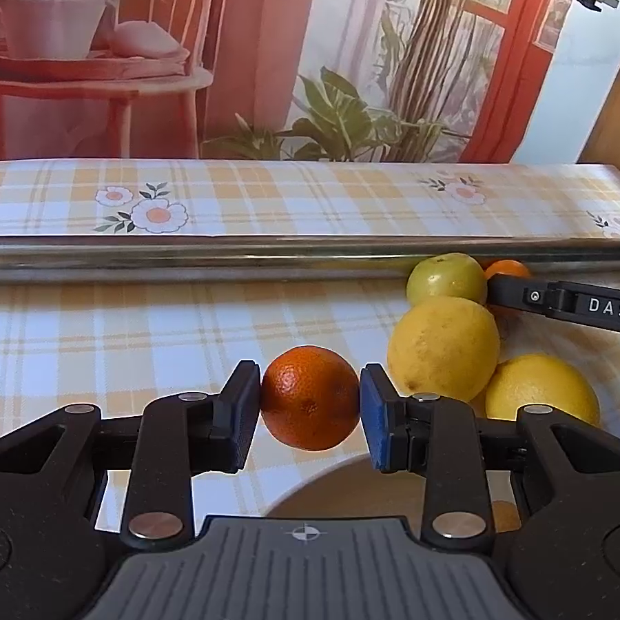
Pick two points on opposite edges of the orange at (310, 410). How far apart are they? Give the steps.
Real size ≈ 3.0 cm
Edges: (310, 345), (310, 450)
Size in pixels = 450 − 345 = 105 px
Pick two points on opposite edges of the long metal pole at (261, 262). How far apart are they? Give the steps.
Real size ≈ 2.5 cm
Edges: (261, 236), (261, 280)
Size in pixels = 280 − 236 = 44 px
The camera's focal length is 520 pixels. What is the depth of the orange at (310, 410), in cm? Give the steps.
Distance = focal length × real size / size in pixels = 520 × 3.0 / 105 = 14.9 cm
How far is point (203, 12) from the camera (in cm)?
58.1
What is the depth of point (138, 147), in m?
0.675
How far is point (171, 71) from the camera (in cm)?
62.3
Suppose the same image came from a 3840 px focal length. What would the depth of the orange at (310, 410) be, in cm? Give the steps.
Distance = focal length × real size / size in pixels = 3840 × 3.0 / 105 = 109.7 cm
